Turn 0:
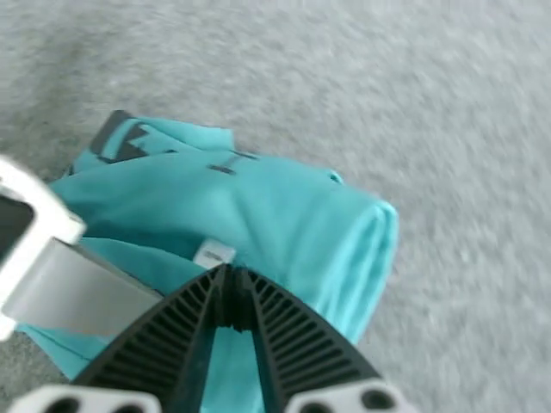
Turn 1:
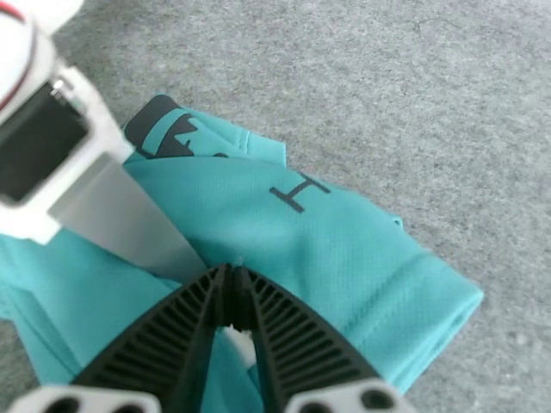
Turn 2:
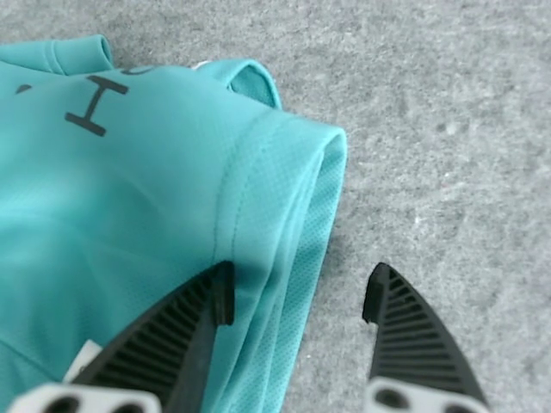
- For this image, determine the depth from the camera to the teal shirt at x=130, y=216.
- 11.9cm.
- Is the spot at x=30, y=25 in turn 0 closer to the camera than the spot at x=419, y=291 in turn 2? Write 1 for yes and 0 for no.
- 0
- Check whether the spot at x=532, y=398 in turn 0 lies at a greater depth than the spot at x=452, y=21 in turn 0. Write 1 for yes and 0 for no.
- 0
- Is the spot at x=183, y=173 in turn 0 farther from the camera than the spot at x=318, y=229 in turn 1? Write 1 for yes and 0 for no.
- 1
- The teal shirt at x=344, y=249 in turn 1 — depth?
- 13.5cm.
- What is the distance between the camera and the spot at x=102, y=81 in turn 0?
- 25.6cm.
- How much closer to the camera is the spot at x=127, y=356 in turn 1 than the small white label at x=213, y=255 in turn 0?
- 7.1cm.
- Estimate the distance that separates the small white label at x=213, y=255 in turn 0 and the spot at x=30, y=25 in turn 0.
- 24.9cm.
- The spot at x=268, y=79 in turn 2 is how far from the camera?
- 13.9cm.
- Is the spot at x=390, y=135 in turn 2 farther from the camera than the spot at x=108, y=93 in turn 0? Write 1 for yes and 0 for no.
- 0
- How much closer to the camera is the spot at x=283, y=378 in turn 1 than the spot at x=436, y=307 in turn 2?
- 5.4cm.
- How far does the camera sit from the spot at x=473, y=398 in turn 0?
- 17.6cm.
